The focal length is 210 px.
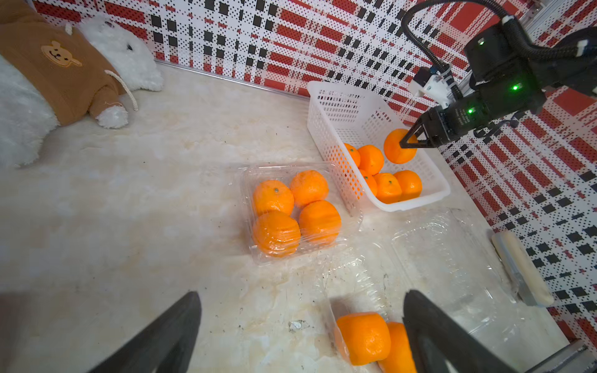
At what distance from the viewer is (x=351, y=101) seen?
60.4 cm

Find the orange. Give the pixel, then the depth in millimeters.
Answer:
(395, 149), 481 millimeters

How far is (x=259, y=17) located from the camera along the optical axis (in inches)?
20.26

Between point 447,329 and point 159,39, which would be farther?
point 159,39

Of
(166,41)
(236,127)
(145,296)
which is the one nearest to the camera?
(145,296)

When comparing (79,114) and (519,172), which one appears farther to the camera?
(519,172)

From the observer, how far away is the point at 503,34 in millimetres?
316

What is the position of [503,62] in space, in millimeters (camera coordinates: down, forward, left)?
(-174, 317, -305)

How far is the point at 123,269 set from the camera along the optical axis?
0.265 metres

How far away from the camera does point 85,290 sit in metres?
0.243

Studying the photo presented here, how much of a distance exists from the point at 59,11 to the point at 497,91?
82.6 centimetres

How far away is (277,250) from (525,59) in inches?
17.33

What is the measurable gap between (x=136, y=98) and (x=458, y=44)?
0.899m

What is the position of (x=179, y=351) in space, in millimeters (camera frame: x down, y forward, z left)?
(61, 82, 48)

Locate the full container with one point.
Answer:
(259,259)

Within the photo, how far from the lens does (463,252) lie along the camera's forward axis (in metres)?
0.532

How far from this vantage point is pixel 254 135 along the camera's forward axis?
0.484m

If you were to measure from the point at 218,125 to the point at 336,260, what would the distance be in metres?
0.360

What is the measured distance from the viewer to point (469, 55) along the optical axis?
35.1 centimetres
